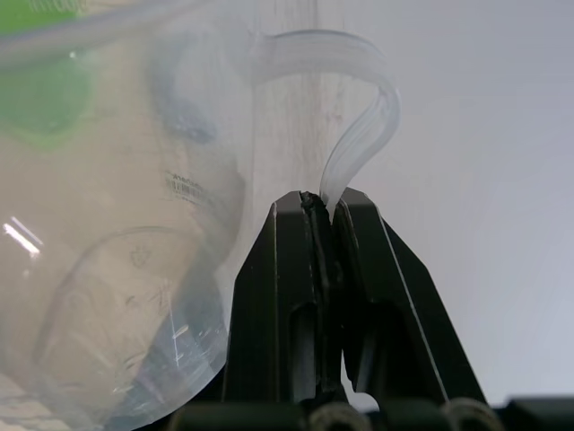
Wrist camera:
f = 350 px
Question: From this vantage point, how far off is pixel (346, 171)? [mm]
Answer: 77 millimetres.

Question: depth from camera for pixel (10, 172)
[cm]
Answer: 13 centimetres.

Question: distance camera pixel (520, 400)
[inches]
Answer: 2 inches.

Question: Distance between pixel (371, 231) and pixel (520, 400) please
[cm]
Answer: 4 centimetres.

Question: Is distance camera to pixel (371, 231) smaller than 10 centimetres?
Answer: Yes.

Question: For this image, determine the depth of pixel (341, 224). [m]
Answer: 0.07 metres.

